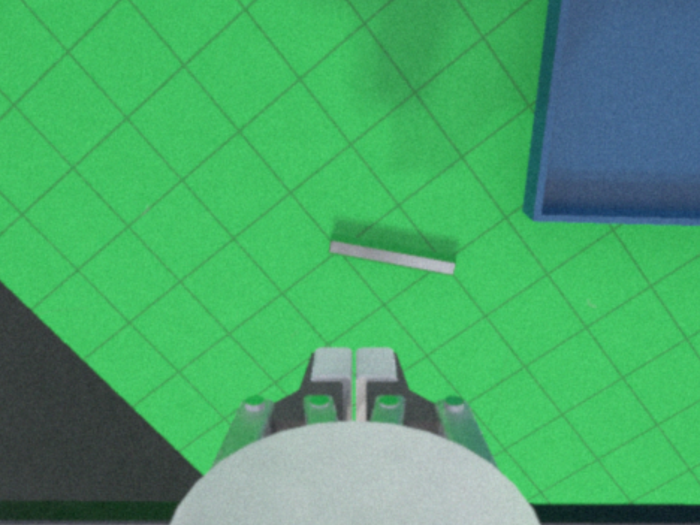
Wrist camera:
Input: How much distance separates the camera from pixel (x=174, y=56)?
Output: Around 20.6 cm.
Input: From the camera, how far is pixel (x=618, y=284)?
Output: Around 23.1 cm.
Input: What depth does the camera see pixel (x=66, y=127) at?
Output: Around 21.5 cm.
Input: Now find how far pixel (x=174, y=56) is from pixel (x=480, y=249).
Output: Around 13.1 cm.
Input: How far away from the viewer does pixel (x=590, y=461) sit?
Output: Around 25.7 cm.
Input: Say whether pixel (x=480, y=249) is located less than 40 cm from the camera that shot this.
Output: Yes.
Input: Report the depth value at pixel (x=129, y=138).
Output: Around 21.6 cm.
Input: Let me know the depth of pixel (x=86, y=132).
Output: Around 21.5 cm.
